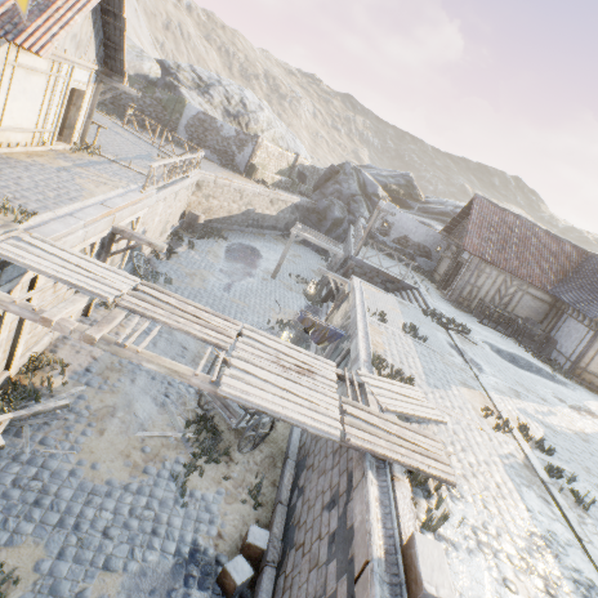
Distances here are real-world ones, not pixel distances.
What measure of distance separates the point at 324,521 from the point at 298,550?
29.7 inches

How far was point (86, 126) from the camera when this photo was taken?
16.1m

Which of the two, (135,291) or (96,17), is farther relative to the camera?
(96,17)

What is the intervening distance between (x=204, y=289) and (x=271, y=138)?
1119 inches

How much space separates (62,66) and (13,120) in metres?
2.50

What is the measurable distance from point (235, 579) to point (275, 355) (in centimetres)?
375

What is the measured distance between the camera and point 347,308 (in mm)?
16112

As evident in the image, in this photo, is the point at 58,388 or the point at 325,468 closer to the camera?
the point at 325,468

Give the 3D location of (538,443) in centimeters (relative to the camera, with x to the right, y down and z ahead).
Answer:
(585, 351, 987)

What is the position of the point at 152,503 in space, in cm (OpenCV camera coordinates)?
(-277, 389, 825)

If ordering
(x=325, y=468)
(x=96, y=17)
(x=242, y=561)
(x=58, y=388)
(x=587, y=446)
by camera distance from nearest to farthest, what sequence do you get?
(x=242, y=561)
(x=325, y=468)
(x=58, y=388)
(x=587, y=446)
(x=96, y=17)

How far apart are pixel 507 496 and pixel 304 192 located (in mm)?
34556

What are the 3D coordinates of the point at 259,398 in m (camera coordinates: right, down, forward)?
(-0.58, 1.51, 6.41)

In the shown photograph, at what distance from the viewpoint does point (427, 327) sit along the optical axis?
15725mm

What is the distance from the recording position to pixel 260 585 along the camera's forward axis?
7.28 meters

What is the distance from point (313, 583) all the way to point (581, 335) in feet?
62.3

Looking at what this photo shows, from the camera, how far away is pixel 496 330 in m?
21.2

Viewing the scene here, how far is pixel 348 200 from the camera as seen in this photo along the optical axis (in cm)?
3681

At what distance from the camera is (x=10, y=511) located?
279 inches

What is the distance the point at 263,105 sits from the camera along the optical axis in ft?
152

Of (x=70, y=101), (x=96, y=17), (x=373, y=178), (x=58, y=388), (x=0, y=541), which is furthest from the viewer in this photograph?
(x=373, y=178)

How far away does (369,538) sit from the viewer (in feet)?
17.0
